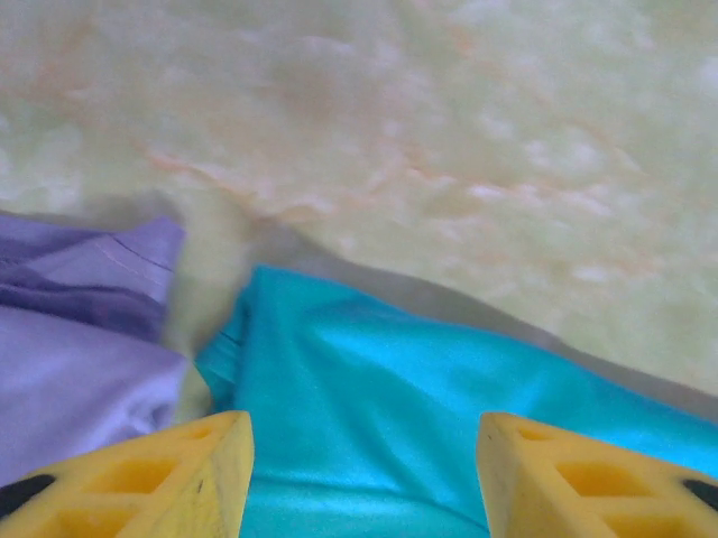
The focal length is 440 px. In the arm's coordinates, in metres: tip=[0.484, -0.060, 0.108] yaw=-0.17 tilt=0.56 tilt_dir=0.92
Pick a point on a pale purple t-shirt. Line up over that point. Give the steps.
Pale purple t-shirt: at (79, 369)
Going straight down, the gripper lands at: (312, 346)
Gap right in the image ≈ -0.075 m
Gap up in the image ≈ -0.003 m
Image right, in the arm's axes = (cos(yaw), sin(yaw)) = (cos(-0.17), sin(-0.17)) = (0.986, -0.169)
Image up, in the arm's axes = (-sin(yaw), cos(yaw)) = (0.169, 0.986)
Move = gap right * image right + gap up * image up = -0.075 * (0.986, -0.169) + (-0.003) * (0.169, 0.986) = (-0.074, 0.010) m
Target = tip + move = (0.484, -0.060) + (-0.074, 0.010) = (0.410, -0.050) m
Length of the move = sqrt((-0.074)^2 + 0.010^2) = 0.075 m
Lined up already (within 0.02 m)? 0.075 >= 0.02, so no
